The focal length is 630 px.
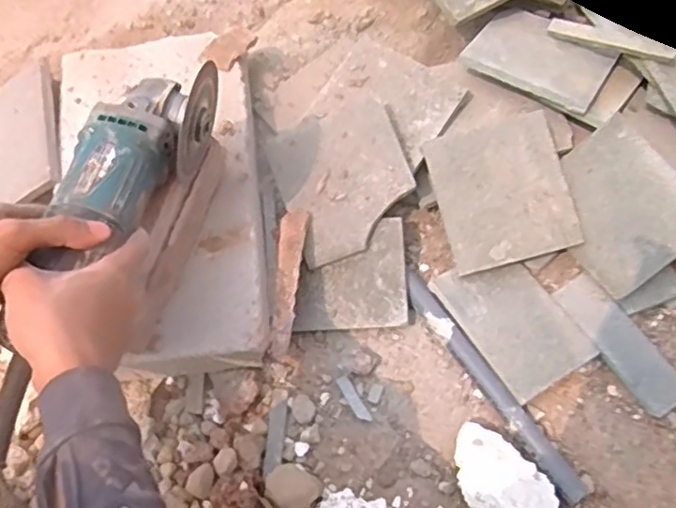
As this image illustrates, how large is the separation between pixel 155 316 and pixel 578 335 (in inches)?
16.40

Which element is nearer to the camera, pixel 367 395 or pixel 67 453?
pixel 67 453

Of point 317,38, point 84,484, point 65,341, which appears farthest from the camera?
point 317,38

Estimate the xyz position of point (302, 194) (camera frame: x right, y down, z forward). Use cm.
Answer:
(-3.8, -6.3, 67.0)

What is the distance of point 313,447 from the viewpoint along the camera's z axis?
2.010 feet

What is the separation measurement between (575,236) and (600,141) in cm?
10.4

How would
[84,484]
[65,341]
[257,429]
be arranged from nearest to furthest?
[84,484] < [65,341] < [257,429]

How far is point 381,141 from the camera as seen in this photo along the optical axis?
66.6 centimetres

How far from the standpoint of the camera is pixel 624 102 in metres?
0.700

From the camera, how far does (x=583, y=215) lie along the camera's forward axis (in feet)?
2.166

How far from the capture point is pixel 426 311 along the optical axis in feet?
2.120

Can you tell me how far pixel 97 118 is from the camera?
0.487 metres

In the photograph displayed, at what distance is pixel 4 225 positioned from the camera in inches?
15.53

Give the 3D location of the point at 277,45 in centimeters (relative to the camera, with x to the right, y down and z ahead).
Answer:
(-7.3, -25.4, 77.0)

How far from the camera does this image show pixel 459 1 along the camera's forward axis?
2.353 ft

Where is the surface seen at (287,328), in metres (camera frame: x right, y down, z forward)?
(-0.048, 0.070, 0.594)

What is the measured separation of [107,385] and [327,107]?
44.0cm

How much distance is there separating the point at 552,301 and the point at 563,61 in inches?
10.93

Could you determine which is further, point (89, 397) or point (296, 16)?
point (296, 16)

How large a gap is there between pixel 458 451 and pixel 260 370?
209 millimetres

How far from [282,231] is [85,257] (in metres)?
0.243

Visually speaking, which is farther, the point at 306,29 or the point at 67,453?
the point at 306,29

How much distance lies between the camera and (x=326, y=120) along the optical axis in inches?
26.86
